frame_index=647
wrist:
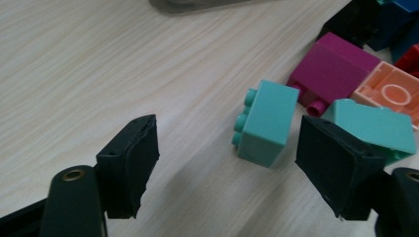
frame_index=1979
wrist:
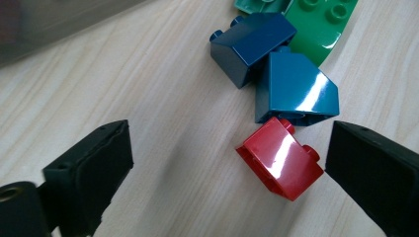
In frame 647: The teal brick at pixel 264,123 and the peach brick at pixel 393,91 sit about 7.8 centimetres from each other.
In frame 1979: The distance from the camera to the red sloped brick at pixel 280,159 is 9.2 centimetres.
